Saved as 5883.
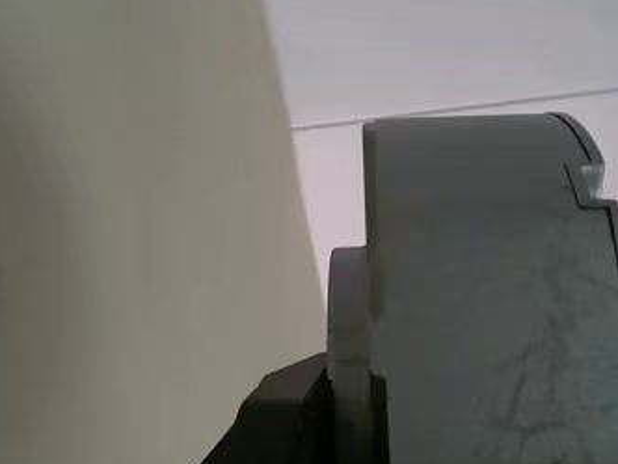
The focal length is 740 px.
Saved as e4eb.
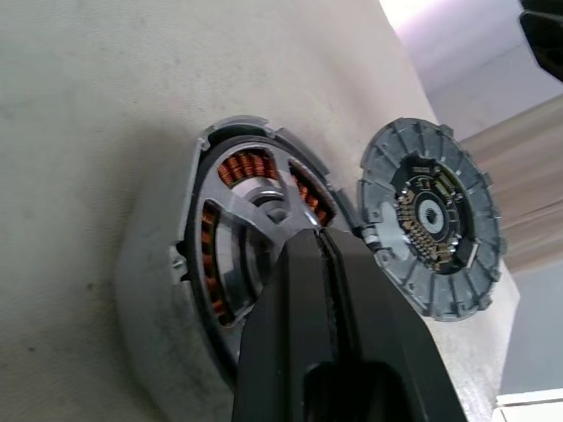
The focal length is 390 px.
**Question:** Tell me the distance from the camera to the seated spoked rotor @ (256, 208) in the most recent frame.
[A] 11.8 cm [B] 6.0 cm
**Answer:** A

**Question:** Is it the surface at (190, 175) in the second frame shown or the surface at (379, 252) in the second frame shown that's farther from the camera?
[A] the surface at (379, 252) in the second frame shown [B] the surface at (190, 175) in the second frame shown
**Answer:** A

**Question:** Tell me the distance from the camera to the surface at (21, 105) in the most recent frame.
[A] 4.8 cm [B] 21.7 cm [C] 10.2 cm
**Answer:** C

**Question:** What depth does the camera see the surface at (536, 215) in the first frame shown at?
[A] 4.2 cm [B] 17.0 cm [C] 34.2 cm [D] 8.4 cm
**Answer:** D

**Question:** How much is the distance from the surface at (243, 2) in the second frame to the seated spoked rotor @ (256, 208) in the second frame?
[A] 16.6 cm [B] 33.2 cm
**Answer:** A

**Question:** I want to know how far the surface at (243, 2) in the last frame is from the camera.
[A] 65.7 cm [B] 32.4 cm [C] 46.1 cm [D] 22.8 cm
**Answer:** D

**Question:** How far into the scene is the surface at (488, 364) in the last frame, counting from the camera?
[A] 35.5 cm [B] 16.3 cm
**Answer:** A

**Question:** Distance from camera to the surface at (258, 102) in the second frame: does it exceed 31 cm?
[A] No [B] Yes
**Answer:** A

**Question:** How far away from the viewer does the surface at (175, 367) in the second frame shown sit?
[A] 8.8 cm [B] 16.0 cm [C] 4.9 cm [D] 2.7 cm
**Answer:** A

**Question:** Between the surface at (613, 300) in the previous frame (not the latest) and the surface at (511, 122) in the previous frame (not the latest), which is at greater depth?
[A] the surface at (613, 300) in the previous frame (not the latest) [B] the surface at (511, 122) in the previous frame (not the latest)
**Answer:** B

